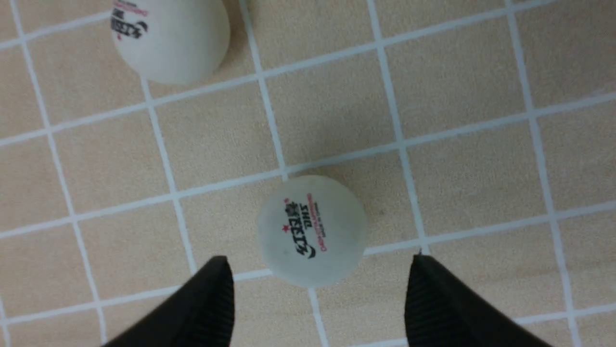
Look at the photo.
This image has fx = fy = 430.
At what distance from the camera does the surface at <118, 169> appear? Use cm. No need to be exact. -> Roughly 18 cm from the viewpoint.
Say the depth of the surface at <116, 171>. Use cm. No need to be exact. -> About 18 cm from the camera.
What's the distance from my viewpoint to the surface at <371, 20>? Use cm. No need to be exact. -> Roughly 16 cm from the viewpoint.
I'd like the distance from the camera to the surface at <293, 101>. Use cm. No need to be exact. -> Depth: 17 cm.
Estimate the true distance between the surface at <48, 261> and the surface at <79, 298>. Use cm. No need to be exact. -> Around 2 cm.
How far is the surface at <79, 298> from where the picture was taken? Use cm. No need to be exact. -> 19 cm, roughly.
Please compute the straight-line distance between the surface at <293, 101> and the surface at <116, 171>. Use cm. No need to be exact. -> Approximately 8 cm.
What's the distance to the surface at <403, 143> from the camera position? Use cm. No need to be exact. -> About 17 cm from the camera.
